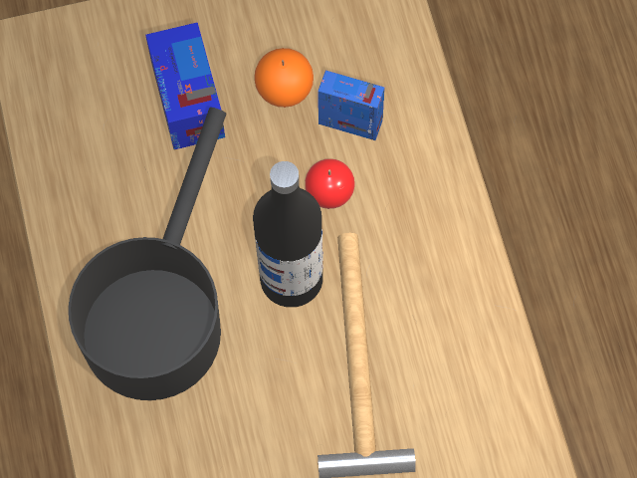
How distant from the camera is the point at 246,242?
6.697 ft

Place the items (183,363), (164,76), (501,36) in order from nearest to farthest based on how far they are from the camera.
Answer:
(183,363) → (164,76) → (501,36)

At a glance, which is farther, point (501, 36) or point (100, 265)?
point (501, 36)

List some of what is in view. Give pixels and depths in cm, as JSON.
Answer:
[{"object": "hammer", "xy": [359, 382], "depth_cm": 194.6}, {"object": "pot", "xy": [151, 301], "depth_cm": 201.0}]

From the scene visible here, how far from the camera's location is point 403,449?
1922 millimetres

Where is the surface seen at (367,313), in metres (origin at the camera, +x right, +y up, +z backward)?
(0.059, -0.088, -2.005)

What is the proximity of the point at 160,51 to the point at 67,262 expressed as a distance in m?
0.280

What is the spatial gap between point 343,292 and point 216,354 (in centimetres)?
16.7

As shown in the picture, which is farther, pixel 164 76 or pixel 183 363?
pixel 164 76

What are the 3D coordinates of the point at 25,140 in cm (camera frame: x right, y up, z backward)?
(-36.4, 12.2, -209.5)

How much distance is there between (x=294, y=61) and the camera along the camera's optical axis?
2.060 meters

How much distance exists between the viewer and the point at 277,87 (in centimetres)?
205.5

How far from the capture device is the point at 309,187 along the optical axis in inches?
79.64

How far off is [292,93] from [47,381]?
985 millimetres

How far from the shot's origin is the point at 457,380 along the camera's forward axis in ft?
6.472

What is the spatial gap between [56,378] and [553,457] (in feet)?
1.924

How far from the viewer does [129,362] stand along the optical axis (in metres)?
1.981

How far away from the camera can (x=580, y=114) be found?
3.022 m
